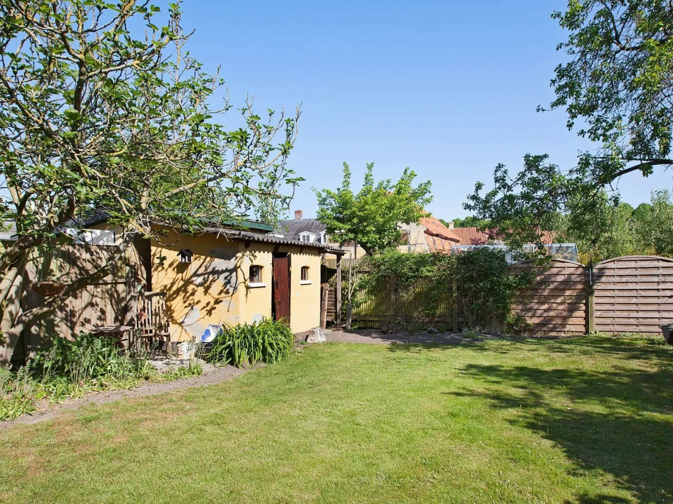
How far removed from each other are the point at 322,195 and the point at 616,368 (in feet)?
58.1

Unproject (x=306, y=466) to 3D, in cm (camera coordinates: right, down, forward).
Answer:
(-28, 208, 422)

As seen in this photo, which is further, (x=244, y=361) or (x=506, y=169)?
(x=506, y=169)

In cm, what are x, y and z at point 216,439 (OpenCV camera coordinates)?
(-134, 211, 491)

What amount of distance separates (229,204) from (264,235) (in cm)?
294

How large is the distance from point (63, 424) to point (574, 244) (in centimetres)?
2455

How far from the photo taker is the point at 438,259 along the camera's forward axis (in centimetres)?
1400

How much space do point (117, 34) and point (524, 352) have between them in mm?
10157

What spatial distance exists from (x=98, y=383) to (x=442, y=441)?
17.1 feet

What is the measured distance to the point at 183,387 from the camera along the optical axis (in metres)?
7.08

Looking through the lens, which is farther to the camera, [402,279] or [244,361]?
[402,279]

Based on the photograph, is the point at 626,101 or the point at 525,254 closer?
the point at 626,101

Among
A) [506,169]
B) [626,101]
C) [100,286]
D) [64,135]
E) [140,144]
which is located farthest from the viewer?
[506,169]

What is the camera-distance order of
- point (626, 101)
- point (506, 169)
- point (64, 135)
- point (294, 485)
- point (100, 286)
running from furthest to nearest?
point (506, 169), point (626, 101), point (100, 286), point (64, 135), point (294, 485)

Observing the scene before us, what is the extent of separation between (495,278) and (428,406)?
8177 millimetres

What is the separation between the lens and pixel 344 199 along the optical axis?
23.2 meters

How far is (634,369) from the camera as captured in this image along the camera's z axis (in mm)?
8252

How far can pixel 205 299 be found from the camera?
9793 mm

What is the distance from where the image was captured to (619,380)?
751 centimetres

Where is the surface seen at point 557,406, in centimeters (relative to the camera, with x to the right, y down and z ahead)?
(316, 220, 608)

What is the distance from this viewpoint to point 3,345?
661 centimetres

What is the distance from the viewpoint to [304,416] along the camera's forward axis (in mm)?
5689

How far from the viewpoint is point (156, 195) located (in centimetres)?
643
